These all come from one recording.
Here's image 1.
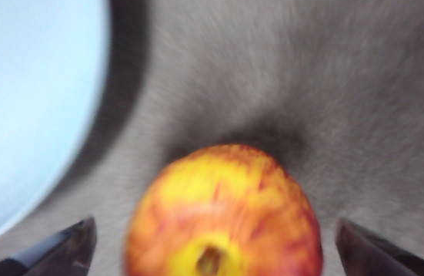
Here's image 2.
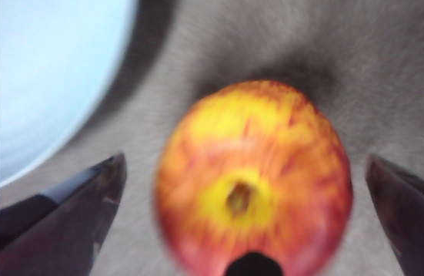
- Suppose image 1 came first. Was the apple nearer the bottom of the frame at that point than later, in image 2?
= yes
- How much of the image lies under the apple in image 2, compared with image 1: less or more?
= more
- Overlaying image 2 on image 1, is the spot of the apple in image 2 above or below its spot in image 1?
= above
